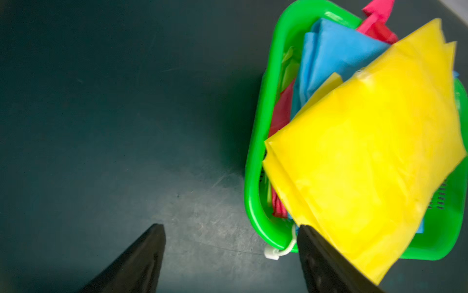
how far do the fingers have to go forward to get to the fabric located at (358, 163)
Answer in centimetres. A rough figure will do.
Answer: About 7 centimetres.
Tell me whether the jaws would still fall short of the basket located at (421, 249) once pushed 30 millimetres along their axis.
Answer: Yes.
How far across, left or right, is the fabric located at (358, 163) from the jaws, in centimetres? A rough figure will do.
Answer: 12 centimetres to the right.
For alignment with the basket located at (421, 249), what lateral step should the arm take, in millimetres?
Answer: 245 millimetres to the right.
